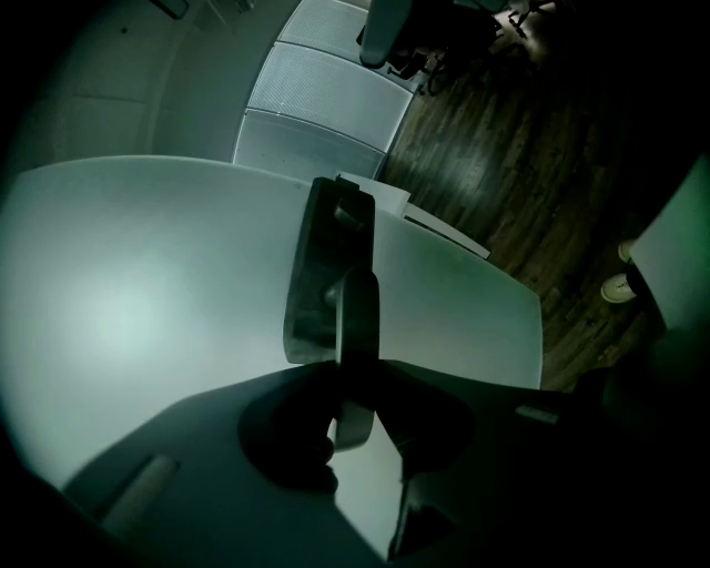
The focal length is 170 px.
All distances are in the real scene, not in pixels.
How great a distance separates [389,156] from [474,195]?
1935mm

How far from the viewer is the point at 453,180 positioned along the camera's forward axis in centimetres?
119.6

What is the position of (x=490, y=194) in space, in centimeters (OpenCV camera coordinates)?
(94.1, -59.6, 88.2)

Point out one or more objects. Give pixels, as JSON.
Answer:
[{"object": "lock plate", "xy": [320, 279]}, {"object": "lever", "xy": [357, 323]}]

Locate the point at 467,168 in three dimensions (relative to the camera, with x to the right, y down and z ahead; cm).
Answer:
(92.6, -92.5, 105.3)

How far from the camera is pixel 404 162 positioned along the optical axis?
1.942m

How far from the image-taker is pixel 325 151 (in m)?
2.186

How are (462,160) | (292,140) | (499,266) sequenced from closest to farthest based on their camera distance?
(499,266), (462,160), (292,140)

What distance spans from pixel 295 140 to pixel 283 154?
0.284m

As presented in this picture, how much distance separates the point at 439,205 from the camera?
1.339 meters

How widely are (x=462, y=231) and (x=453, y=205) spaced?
263 millimetres

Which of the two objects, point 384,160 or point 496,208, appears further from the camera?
point 384,160

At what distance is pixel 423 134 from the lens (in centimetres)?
157.3

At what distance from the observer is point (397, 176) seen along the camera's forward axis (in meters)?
2.066

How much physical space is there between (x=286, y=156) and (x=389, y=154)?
163.8 cm

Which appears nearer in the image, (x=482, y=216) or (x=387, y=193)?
(x=387, y=193)

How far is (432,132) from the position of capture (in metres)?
1.427

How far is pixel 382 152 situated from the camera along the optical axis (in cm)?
235.3
